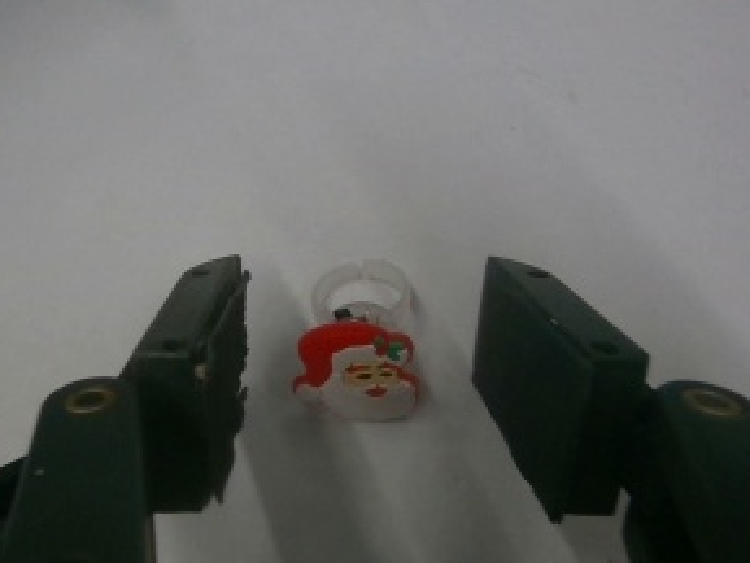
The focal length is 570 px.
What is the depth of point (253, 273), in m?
0.128
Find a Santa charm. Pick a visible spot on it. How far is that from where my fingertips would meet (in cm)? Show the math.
Where the fingertips would meet: pixel (349, 304), depth ~ 11.2 cm
Santa charm: pixel (356, 382), depth ~ 9.9 cm
Ahead = object depth - fingertip depth = 9.9 - 11.2 = -1.3 cm
Right of the fingertips ~ 0.0 cm
Down from the fingertips ~ 1.3 cm
Straight-line distance = sqrt(ahead**2 + right**2 + down**2) = sqrt((-1.3)**2 + 0.0**2 + 1.3**2) = 1.8 cm
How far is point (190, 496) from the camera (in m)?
0.072
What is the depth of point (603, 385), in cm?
6.5
